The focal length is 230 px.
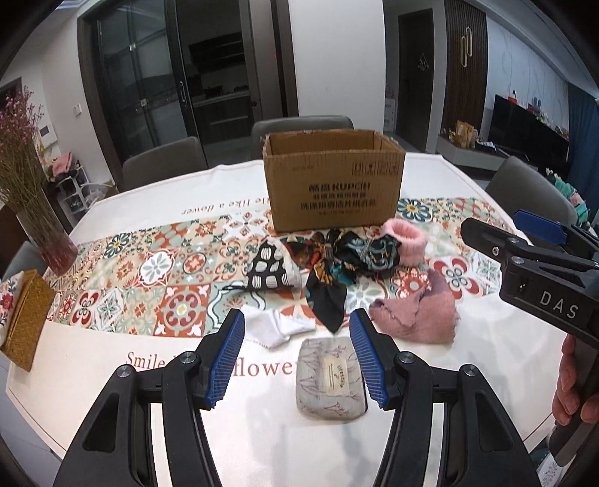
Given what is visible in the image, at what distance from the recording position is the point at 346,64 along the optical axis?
1.035 metres

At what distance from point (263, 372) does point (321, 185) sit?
28.5cm

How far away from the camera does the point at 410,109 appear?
251.3cm

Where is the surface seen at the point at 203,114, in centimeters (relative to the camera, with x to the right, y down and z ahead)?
(-137.3, -205.8, 273.1)

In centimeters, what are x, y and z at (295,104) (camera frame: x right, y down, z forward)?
(-0.6, -94.9, 123.2)

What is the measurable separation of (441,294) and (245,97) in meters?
3.423

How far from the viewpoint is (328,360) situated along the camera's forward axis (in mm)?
241

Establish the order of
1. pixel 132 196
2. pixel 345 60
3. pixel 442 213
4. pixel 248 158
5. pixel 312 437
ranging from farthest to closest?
pixel 248 158, pixel 345 60, pixel 132 196, pixel 442 213, pixel 312 437

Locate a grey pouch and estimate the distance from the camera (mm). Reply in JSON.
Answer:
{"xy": [330, 378], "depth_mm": 224}

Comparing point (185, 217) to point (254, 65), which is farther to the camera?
point (254, 65)

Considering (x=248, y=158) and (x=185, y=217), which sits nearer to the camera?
(x=185, y=217)

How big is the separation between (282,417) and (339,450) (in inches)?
2.99

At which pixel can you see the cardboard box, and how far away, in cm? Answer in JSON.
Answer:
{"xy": [333, 184], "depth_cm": 35.4}

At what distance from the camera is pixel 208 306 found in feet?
1.067

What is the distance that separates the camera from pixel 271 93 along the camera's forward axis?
4.282 feet

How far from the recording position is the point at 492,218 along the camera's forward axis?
1.391 ft

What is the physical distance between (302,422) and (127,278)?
0.413m

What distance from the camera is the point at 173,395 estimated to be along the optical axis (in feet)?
0.186

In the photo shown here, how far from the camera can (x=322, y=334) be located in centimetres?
28.4
